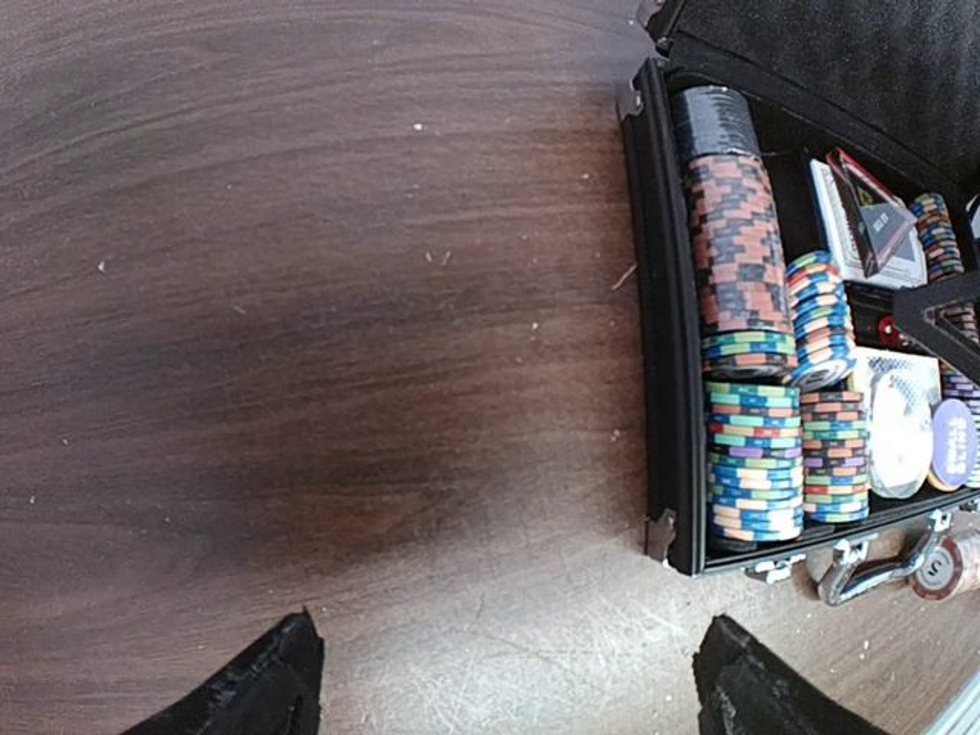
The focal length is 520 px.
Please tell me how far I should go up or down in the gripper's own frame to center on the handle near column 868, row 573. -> It's 9.1 centimetres down.
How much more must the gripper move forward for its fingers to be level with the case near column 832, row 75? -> The case near column 832, row 75: 18.1 centimetres.
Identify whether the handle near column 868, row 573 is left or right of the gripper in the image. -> The answer is right.
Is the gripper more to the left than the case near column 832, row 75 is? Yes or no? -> Yes.
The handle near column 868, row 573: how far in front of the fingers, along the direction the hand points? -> Looks like 9.0 centimetres.
